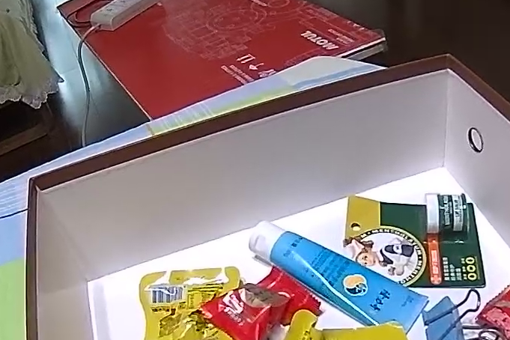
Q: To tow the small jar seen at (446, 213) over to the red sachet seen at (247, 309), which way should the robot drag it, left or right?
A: Left.
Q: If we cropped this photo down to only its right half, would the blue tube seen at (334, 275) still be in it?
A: Yes.
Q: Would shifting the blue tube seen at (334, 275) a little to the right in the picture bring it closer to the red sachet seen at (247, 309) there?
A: No.
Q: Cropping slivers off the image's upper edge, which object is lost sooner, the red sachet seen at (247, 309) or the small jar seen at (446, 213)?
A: The small jar.
